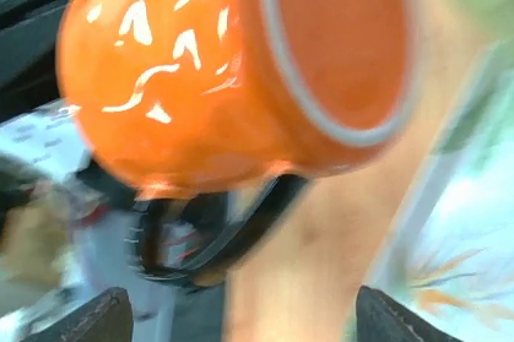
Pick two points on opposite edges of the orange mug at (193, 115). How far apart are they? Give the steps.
True size ≈ 10.6 cm
Endpoints: (74, 115), (411, 115)
Apparent size = 411 - 74 = 337 px
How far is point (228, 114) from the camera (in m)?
0.136
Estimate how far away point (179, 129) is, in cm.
14.7
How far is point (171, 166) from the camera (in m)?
0.161
